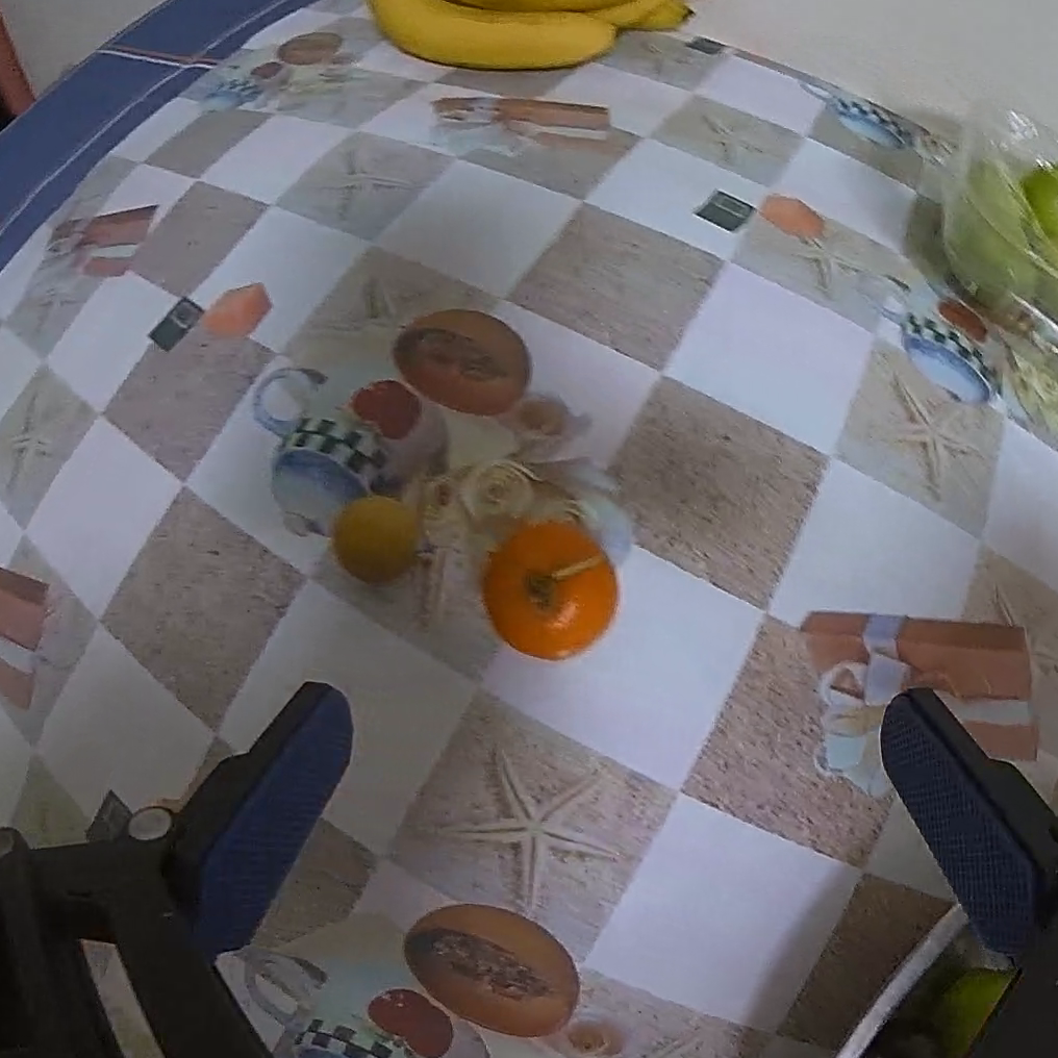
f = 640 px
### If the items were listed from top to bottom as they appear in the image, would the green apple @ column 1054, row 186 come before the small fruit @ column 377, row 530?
yes

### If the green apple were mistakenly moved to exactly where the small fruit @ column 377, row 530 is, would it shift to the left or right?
left

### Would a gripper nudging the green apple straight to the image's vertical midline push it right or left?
left

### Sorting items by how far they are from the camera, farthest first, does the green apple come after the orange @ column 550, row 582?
no

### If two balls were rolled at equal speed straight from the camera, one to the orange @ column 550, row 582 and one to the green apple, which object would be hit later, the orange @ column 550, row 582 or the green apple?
the green apple

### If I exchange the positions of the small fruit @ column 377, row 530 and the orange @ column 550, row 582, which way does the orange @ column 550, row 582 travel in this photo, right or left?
left

